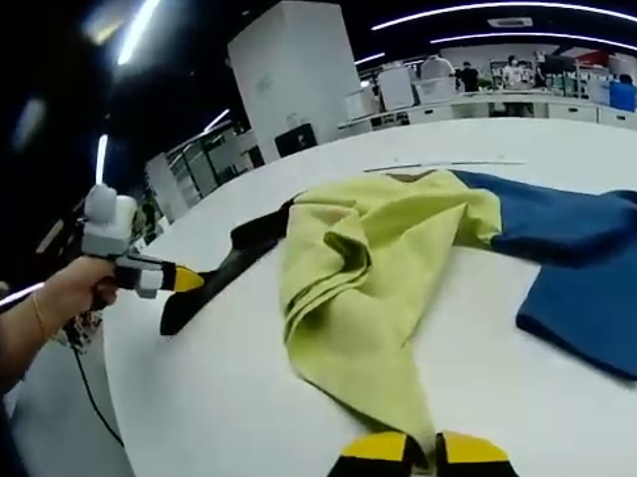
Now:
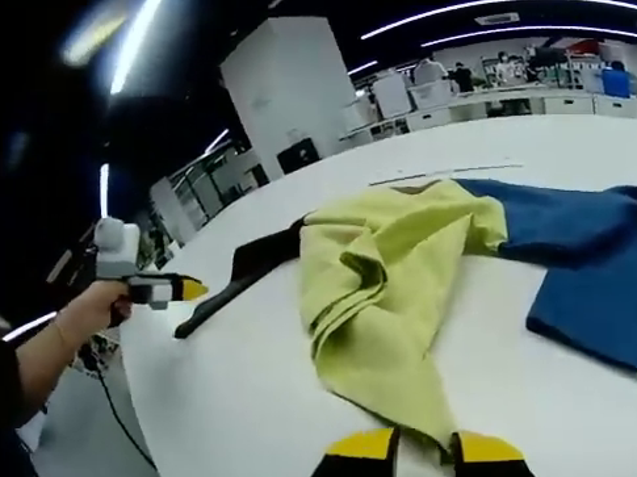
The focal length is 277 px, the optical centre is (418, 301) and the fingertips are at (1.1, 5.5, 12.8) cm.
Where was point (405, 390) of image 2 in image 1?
[379, 380]
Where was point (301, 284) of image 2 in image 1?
[283, 263]
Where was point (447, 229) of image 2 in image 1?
[438, 217]
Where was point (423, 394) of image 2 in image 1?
[399, 385]
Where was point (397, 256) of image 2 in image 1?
[384, 241]
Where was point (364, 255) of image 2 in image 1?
[348, 236]
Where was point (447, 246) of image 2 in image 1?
[437, 235]
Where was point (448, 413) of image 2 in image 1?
[424, 406]
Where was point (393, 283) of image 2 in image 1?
[377, 267]
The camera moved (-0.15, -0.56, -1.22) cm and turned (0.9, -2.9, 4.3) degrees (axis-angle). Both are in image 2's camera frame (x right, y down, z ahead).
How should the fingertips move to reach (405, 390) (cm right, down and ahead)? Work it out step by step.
Match in image 1: (379, 380)
Lens distortion: small
Corrected for the turn = (379, 380) rotated by (-0.9, 2.9, -4.3) degrees = (399, 386)
Parallax in x = 399 - 405 = -6 px, too small to triangulate
Depth by eye ≈ 14.8 cm
Right of the camera = (x - centre x) × depth / focal length = (405 - 418) × 14.8 / 277 = -0.7 cm
Down from the camera = (y - centre y) × depth / focal length = (390 - 301) × 14.8 / 277 = 4.8 cm
Offset = (right, down, depth) - fingertips = (-0.7, 4.8, 14.8) - (1.1, 5.5, 12.8) = (-1.8, -0.7, 2.0) cm
Is that point where the fingertips would close? no
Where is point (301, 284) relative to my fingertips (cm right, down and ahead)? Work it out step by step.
Match in image 1: (283, 263)
Lens distortion: too large to triangulate
Depth by eye ≈ 27.7 cm
Right of the camera ≈ -12.5 cm
Down from the camera ≈ -1.8 cm
Offset = (right, down, depth) - fingertips = (-12.5, -1.8, 27.7) - (1.1, 5.5, 12.8) = (-13.6, -7.3, 14.9) cm
Is that point where the fingertips would close? no
